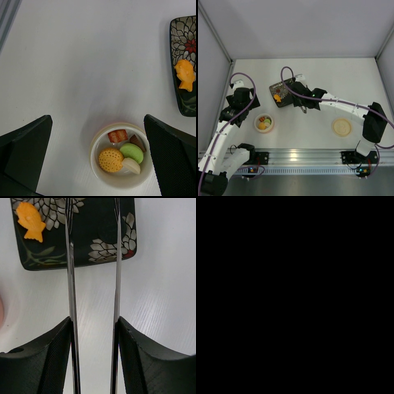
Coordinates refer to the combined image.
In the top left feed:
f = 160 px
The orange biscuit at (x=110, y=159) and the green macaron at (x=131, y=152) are 3.9 centimeters apart.
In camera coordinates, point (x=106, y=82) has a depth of 32.5 centimeters.
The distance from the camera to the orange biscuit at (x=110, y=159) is 28.7 centimeters.
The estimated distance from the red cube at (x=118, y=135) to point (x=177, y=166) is 20.5 centimeters.
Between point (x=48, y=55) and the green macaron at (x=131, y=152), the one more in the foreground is the green macaron at (x=131, y=152).
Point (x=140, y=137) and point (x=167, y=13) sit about 25.9 centimeters from each other.
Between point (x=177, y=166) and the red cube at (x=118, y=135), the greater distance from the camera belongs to the red cube at (x=118, y=135).
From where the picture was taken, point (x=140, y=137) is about 28.7 centimeters away.
